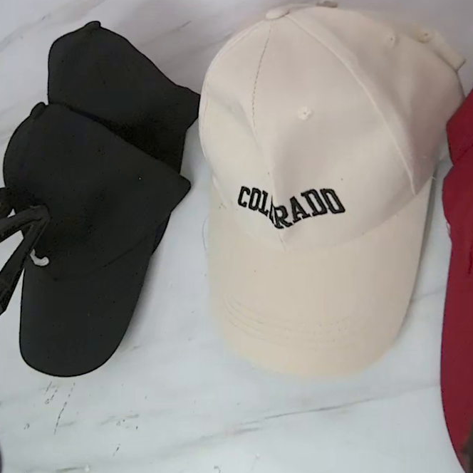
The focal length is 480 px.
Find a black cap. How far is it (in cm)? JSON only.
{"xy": [111, 194], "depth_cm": 41.5}
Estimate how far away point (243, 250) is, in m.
0.35
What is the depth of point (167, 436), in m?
0.40
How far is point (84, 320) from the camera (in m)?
0.43
